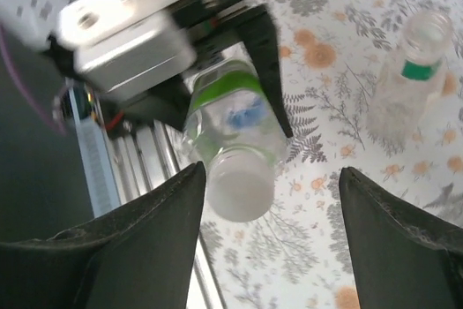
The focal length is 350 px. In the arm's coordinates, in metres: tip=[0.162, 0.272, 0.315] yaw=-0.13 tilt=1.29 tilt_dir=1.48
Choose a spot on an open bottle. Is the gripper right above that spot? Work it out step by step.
Open bottle: at (407, 81)
Going straight down, the gripper lands at: (278, 185)
Offset right in the picture ≈ 0.107 m
Offset up in the picture ≈ 0.133 m
Picture right, in the arm's axes = (cos(yaw), sin(yaw)) = (cos(-0.13), sin(-0.13)) = (0.992, -0.130)
Picture up, in the arm's axes = (-sin(yaw), cos(yaw)) = (0.130, 0.992)
Move = offset right × picture right + offset up × picture up = 0.107 × (0.992, -0.130) + 0.133 × (0.130, 0.992) = (0.123, 0.118) m
New position = tip + move = (0.162, 0.272) + (0.123, 0.118) = (0.285, 0.390) m
Length of the move = √(0.123² + 0.118²) = 0.170 m
Lined up (within 0.02 m)? 0.170 ≥ 0.02, so no
